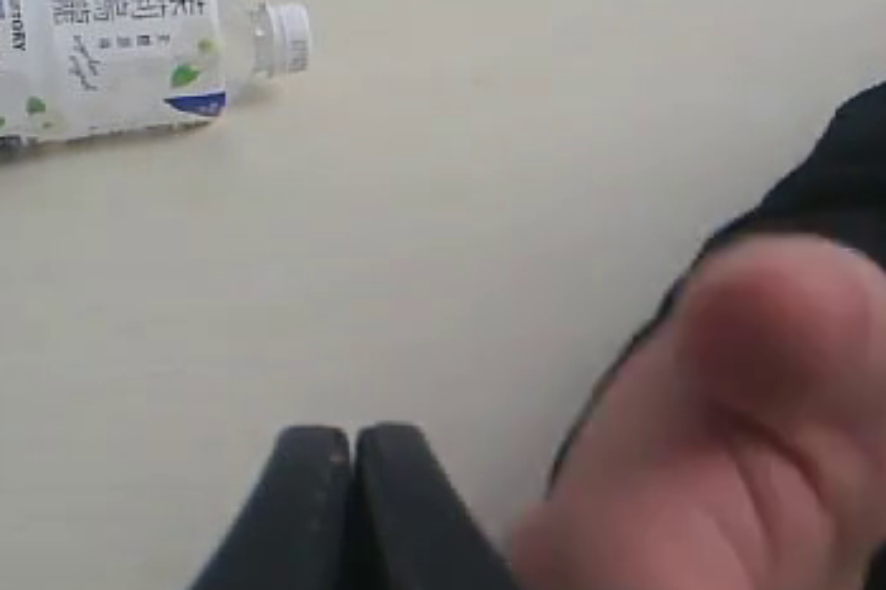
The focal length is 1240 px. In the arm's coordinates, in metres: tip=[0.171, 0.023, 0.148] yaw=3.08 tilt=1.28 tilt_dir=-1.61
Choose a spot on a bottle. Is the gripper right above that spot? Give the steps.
Bottle: pixel (59, 64)
Going straight down, the gripper lands: below the picture
Error right in the picture ≈ -0.120 m
Error up in the picture ≈ 0.342 m
Picture right, in the arm's axes = (cos(yaw), sin(yaw)) = (cos(3.08), sin(3.08)) = (-0.998, 0.062)
Picture up, in the arm's axes = (-sin(yaw), cos(yaw)) = (-0.062, -0.998)
Move = error right × picture right + error up × picture up = -0.120 × (-0.998, 0.062) + 0.342 × (-0.062, -0.998) = (0.099, -0.349) m
Goal = tip + move = (0.171, 0.023) + (0.099, -0.349) = (0.270, -0.326) m
Length of the move = √(0.099² + (-0.349)²) = 0.363 m
Lined up (within 0.02 m)? 0.363 ≥ 0.02, so no
